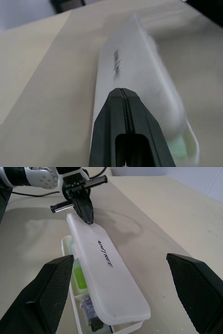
Judge whether the surface at column 101, row 269 lies more than 40 cm away from the camera. Yes or no?
Answer:
no
Range to the surface at column 100, row 315?
Answer:
roughly 14.1 cm
Let me know the depth of the surface at column 141, row 232.
Answer:
roughly 34.7 cm
Can you tell if the surface at column 81, row 304 is closer to the camera than the surface at column 51, row 290? Yes or no?
Answer:
no
Estimate depth: the surface at column 199, row 278.
Answer:
roughly 6.7 cm
how far away is the surface at column 113, row 264 from the camera in this shot
Answer:
roughly 21.0 cm
Can you estimate how far the surface at column 101, row 269 is from the surface at column 81, row 304?
Answer:
roughly 5.8 cm
